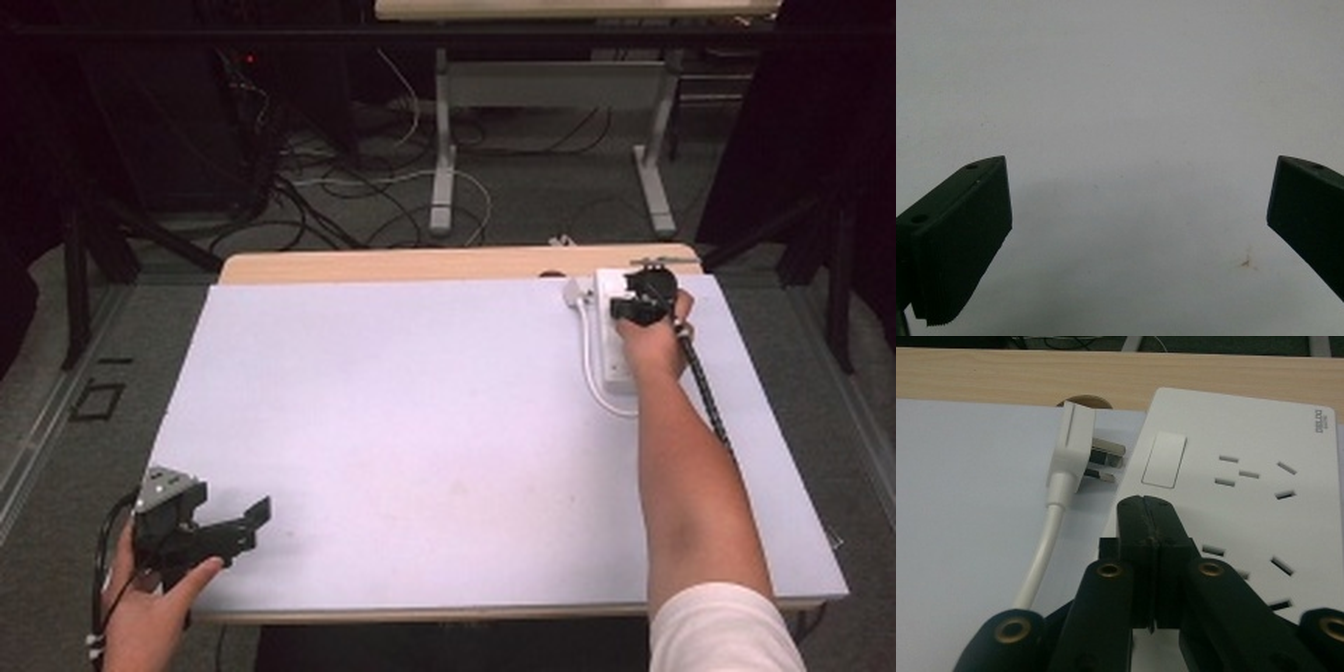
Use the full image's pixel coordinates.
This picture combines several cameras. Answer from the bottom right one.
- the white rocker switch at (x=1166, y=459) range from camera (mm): 134
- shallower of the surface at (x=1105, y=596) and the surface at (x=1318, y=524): surface at (x=1105, y=596)
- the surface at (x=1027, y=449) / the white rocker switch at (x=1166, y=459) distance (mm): 92
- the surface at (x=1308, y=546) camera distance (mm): 109
